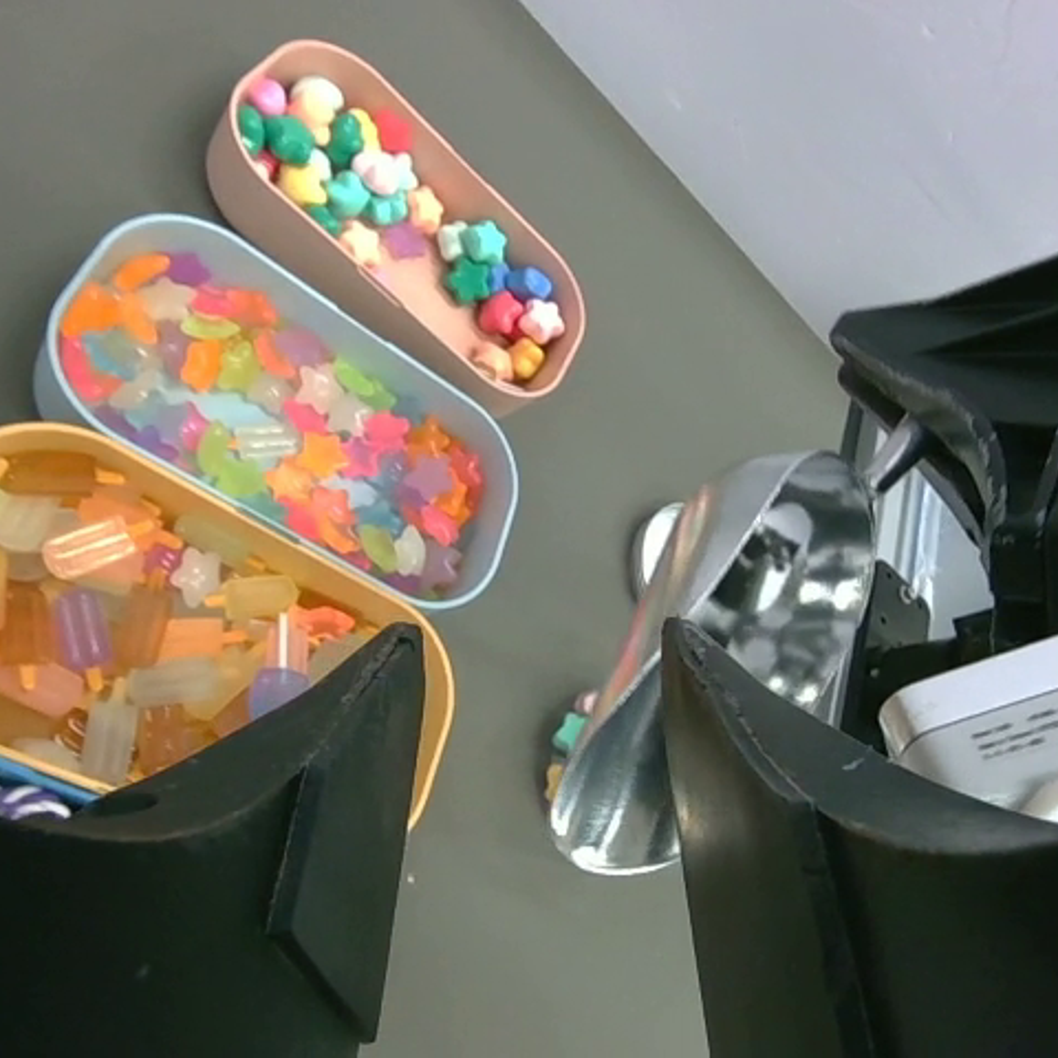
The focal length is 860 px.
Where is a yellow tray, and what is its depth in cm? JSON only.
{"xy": [166, 490], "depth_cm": 30.0}
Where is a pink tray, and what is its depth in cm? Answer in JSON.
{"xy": [294, 236], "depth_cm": 36.5}
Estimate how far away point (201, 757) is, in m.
0.088
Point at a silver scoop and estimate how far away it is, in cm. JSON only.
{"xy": [770, 549], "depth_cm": 19.7}
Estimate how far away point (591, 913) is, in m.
0.401
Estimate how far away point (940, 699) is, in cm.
14.0
